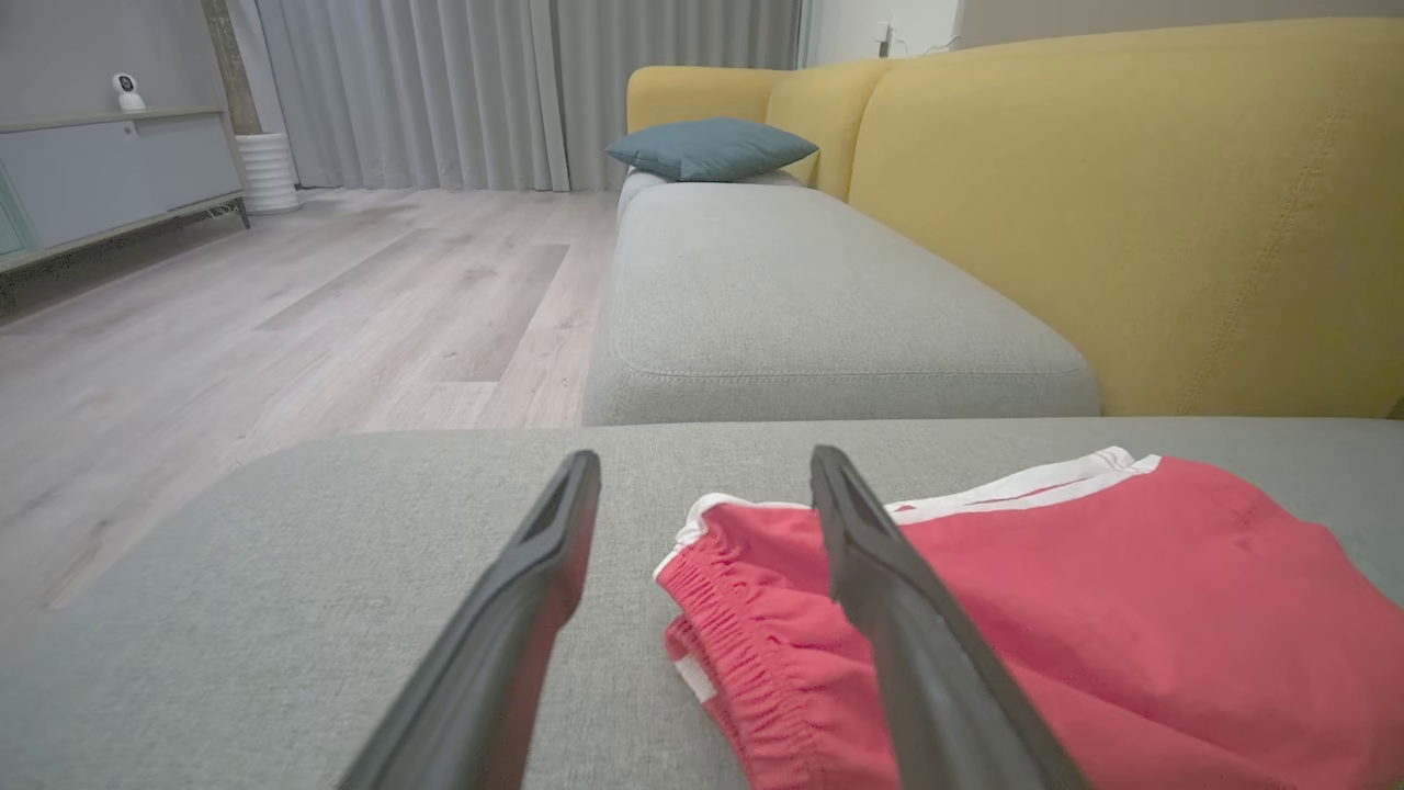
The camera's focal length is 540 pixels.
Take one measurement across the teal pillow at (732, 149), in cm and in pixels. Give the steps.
Actual size ≈ 64.8 cm
Edge pixels: (607, 149), (816, 149)
Size in the image = 816 - 607 = 209 px
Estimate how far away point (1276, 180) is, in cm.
44.0
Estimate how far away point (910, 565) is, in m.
0.074
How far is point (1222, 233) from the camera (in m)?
0.482
